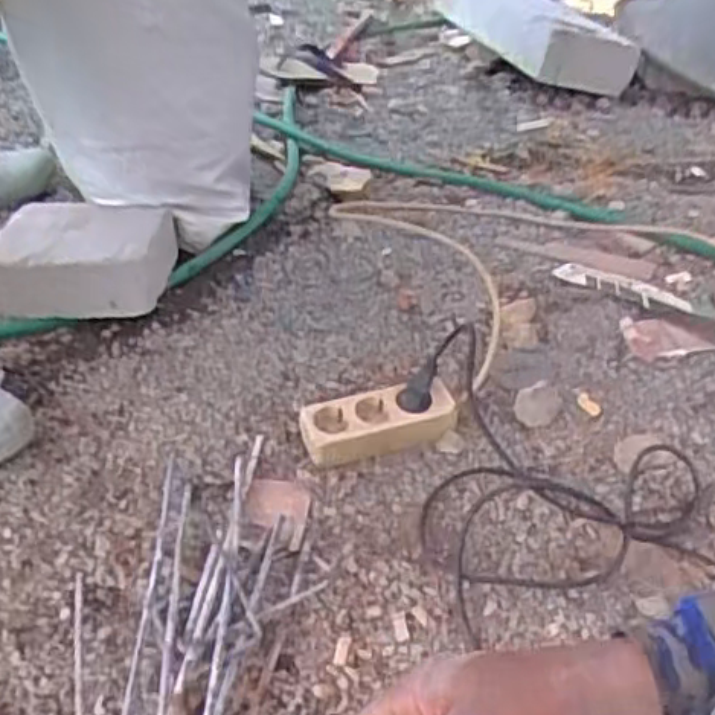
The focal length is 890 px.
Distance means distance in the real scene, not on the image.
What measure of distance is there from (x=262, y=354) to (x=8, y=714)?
486 mm

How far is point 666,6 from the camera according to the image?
2093 millimetres

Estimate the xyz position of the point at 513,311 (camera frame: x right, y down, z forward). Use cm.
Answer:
(19.4, -5.6, 110.5)

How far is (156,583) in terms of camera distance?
0.761 m

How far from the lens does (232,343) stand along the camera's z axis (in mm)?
1054

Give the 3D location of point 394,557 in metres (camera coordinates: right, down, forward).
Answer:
(0.033, 0.182, 0.797)

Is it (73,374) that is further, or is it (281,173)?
(281,173)

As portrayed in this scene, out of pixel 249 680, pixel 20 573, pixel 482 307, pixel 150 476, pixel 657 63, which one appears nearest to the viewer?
pixel 249 680

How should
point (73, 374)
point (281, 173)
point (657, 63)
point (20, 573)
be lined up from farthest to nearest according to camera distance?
point (657, 63) > point (281, 173) > point (73, 374) > point (20, 573)

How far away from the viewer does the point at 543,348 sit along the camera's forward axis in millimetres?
1081

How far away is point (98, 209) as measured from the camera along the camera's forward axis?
1148 millimetres

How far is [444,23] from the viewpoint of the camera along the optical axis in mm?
2129

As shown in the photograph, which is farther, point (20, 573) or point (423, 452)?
point (423, 452)

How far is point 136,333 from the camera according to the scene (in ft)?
3.474

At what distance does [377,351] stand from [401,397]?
0.488 feet

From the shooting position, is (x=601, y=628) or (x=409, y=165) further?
(x=409, y=165)

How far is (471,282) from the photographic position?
3.858 ft

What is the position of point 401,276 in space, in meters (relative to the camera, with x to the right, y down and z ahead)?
(0.060, -0.106, 1.188)

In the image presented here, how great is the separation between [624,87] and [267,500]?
1400 mm

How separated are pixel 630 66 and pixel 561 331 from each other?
1018mm

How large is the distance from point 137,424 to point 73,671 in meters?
0.303

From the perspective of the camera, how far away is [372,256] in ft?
4.025

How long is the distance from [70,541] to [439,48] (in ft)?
5.199
